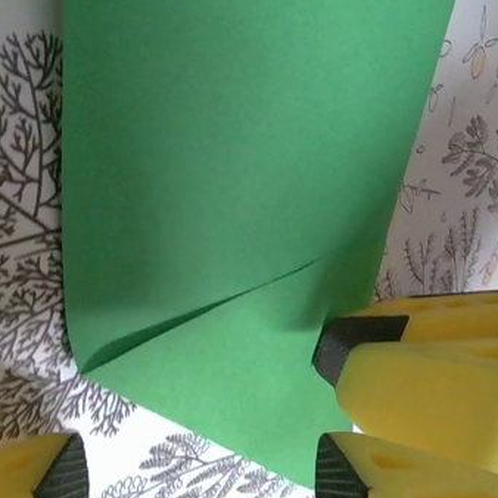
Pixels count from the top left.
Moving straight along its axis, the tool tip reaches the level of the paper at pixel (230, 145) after 3.3 centimetres.
